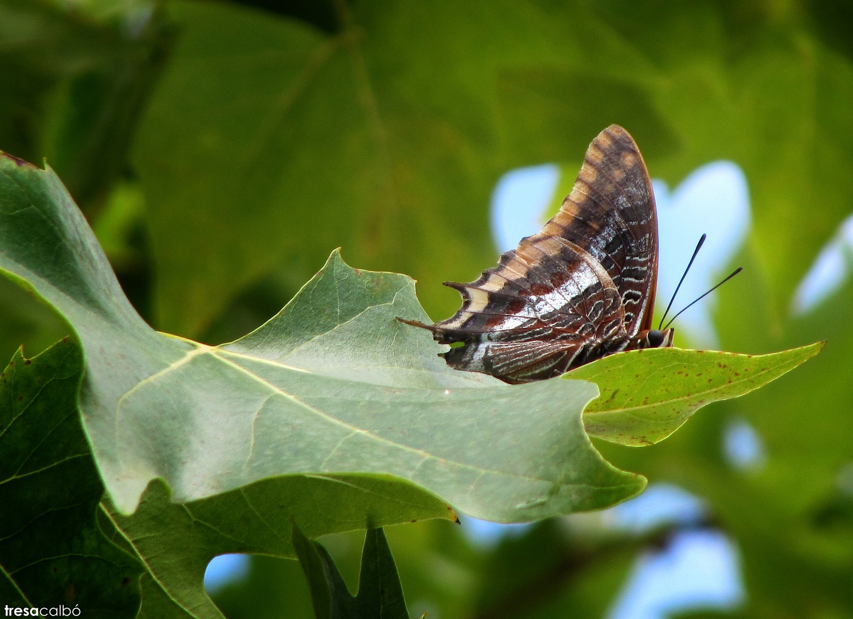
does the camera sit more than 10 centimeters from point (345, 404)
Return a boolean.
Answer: true
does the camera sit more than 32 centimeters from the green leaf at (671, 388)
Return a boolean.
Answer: false
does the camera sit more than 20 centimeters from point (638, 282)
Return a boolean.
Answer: true
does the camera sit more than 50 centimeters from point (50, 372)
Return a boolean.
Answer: false
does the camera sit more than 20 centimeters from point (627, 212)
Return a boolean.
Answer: true
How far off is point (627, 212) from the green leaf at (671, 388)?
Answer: Around 101 millimeters.
